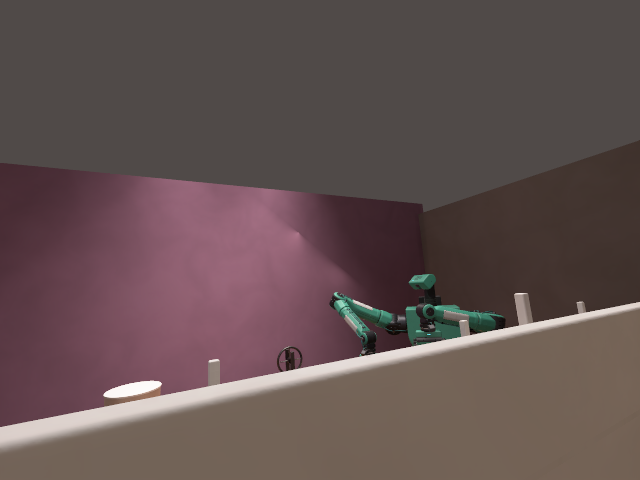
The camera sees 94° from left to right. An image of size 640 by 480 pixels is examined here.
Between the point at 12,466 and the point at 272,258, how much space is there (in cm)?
286.0

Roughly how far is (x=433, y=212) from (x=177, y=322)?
3093mm

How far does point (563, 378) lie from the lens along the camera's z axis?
12.38 inches

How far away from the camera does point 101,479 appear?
0.450 feet

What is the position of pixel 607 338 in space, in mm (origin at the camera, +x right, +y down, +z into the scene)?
(358, 123, 371)

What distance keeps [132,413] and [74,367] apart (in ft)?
8.99

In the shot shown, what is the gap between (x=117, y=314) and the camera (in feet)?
7.60

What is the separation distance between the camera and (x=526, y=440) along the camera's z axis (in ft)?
0.89

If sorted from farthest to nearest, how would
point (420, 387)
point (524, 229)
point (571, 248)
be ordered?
point (524, 229)
point (571, 248)
point (420, 387)

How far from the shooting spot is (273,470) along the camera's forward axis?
171 mm

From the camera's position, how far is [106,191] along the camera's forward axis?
2424mm

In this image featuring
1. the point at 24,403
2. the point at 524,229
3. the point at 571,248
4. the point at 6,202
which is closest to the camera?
the point at 24,403

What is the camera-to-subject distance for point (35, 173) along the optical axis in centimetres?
223.9

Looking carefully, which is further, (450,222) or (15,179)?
(450,222)

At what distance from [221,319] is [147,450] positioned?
2696 millimetres

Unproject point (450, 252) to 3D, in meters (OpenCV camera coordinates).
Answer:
(1.544, 0.148, 3.524)

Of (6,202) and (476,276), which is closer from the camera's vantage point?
(6,202)

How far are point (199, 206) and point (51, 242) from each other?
1080 millimetres

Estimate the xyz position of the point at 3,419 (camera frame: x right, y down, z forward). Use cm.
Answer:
(-206.8, 117.3, 194.7)

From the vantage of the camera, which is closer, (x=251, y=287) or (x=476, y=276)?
(x=251, y=287)

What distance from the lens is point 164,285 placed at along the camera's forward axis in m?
2.50

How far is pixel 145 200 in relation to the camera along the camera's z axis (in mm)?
2541

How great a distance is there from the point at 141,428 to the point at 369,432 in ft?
0.46
